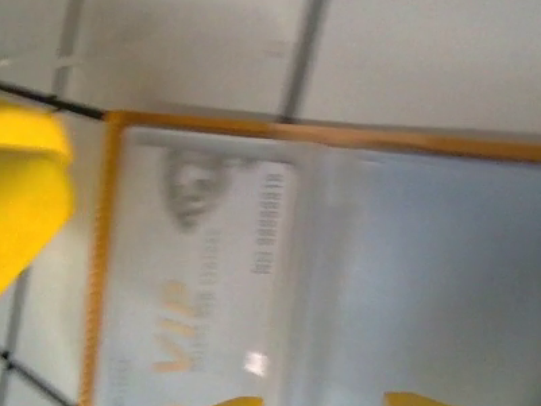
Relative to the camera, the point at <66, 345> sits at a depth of 18.7 cm.
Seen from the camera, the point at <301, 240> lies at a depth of 12.6 cm.
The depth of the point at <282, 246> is 12.9 cm.
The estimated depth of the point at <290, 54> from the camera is 14.0 cm.
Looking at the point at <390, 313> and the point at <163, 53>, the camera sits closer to the point at <390, 313>.
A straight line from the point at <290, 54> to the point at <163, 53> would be 4.7 cm long.
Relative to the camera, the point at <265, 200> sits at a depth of 13.3 cm.
